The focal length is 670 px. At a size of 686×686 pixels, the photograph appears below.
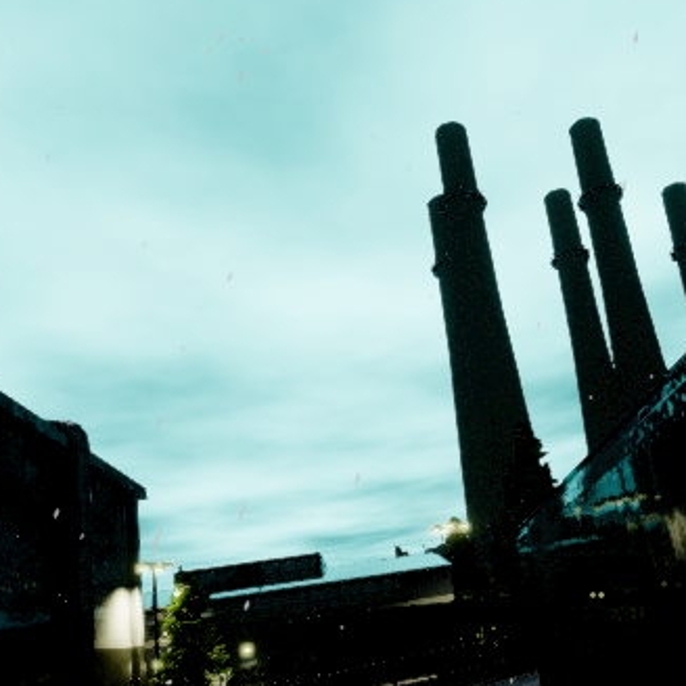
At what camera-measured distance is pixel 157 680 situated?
41.1 m

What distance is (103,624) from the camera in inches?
1570

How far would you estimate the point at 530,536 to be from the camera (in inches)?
289

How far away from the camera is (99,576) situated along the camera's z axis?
40.8 meters
